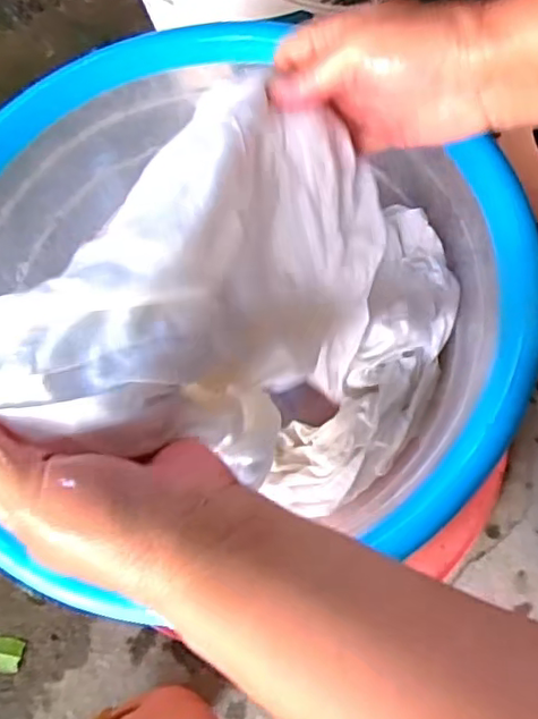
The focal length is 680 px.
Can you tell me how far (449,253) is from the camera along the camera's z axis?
0.47 metres

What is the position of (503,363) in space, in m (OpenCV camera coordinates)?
(0.131, 0.002, 0.379)

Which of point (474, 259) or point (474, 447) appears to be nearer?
point (474, 447)

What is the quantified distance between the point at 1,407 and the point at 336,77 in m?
0.21

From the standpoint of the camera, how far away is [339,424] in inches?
17.30

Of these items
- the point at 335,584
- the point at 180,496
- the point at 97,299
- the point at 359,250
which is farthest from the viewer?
the point at 359,250

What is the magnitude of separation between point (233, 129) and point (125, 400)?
0.14 meters

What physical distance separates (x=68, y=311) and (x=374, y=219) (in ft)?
0.63

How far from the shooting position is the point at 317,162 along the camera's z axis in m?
0.35

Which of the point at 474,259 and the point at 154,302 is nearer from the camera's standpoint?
the point at 154,302

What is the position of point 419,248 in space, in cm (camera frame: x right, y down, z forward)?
(10.3, -7.6, 46.0)

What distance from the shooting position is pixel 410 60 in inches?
11.92

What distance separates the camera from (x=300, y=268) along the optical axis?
0.40 m

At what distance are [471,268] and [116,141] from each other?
0.29 meters

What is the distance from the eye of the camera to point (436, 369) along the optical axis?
1.548 ft

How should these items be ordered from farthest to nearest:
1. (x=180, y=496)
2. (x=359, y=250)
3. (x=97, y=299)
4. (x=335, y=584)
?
1. (x=359, y=250)
2. (x=97, y=299)
3. (x=180, y=496)
4. (x=335, y=584)

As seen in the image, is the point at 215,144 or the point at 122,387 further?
the point at 215,144

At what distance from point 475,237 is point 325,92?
16.0cm

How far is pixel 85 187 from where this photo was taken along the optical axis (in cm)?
52.6

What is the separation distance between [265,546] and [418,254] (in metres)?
0.27

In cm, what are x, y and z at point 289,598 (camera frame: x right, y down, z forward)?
(0.7, 7.8, 22.9)

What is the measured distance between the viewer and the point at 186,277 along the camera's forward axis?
0.30 metres

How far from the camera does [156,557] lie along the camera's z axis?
24.0 centimetres
